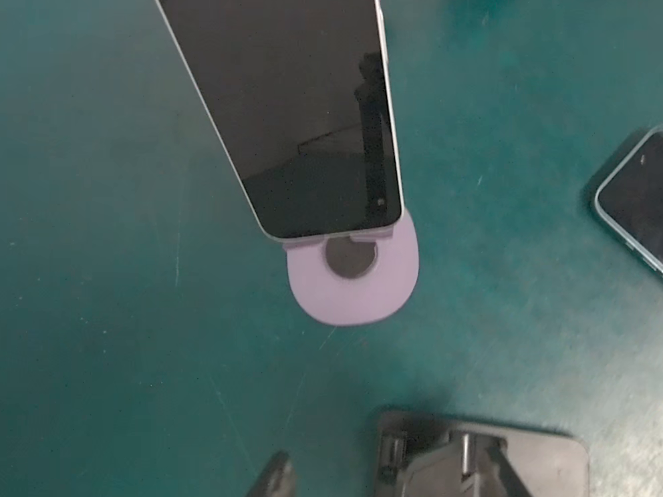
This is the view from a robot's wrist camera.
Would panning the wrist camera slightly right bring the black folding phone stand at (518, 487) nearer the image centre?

yes

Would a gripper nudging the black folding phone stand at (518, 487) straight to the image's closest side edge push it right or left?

right

